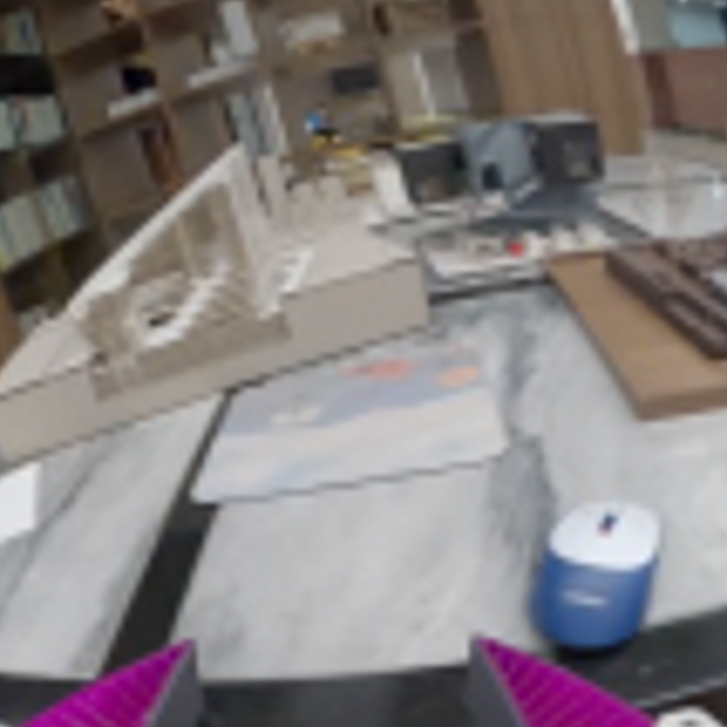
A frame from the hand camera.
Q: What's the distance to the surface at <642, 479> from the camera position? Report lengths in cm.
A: 37 centimeters
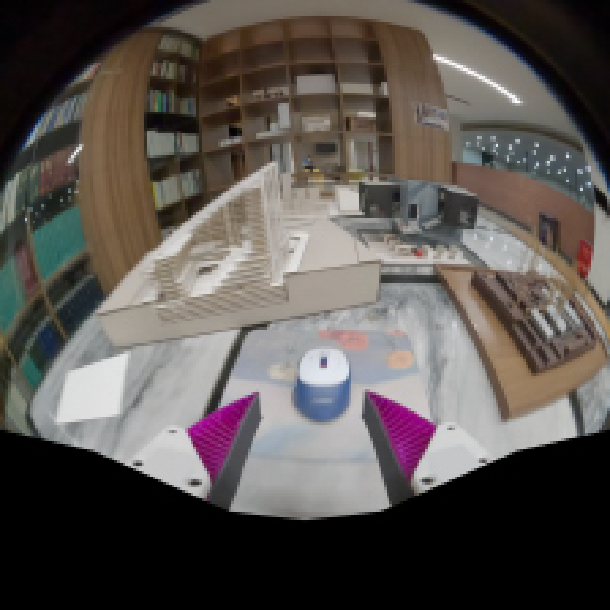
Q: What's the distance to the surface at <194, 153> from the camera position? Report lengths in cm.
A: 200 centimeters
